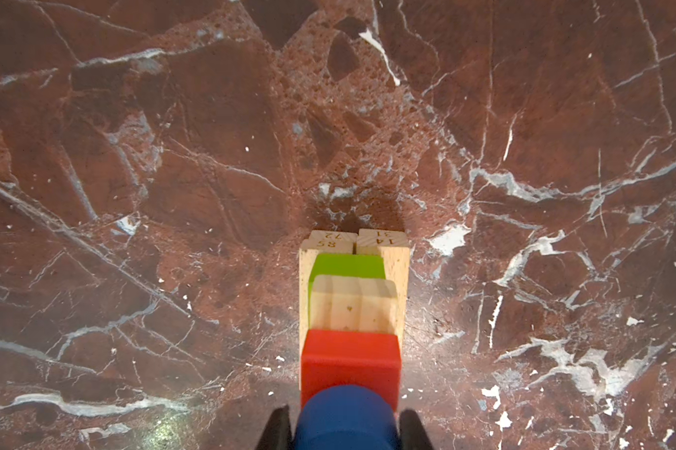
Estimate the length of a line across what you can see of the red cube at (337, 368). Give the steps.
Real span ≈ 3.0 cm
Edges: (300, 366), (400, 372)
Apparent span = sqrt((400 - 300)^2 + (372 - 366)^2) = 100 px
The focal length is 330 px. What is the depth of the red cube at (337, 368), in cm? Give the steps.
Distance from the camera = focal length * real span / apparent span = 330 * 3.0 / 100 = 9.9 cm
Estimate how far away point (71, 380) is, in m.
0.211
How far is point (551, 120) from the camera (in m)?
0.160
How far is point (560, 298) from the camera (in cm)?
18.8
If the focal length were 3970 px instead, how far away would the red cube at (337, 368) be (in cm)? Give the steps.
Distance from the camera = focal length * real span / apparent span = 3970 * 3.0 / 100 = 119.1 cm
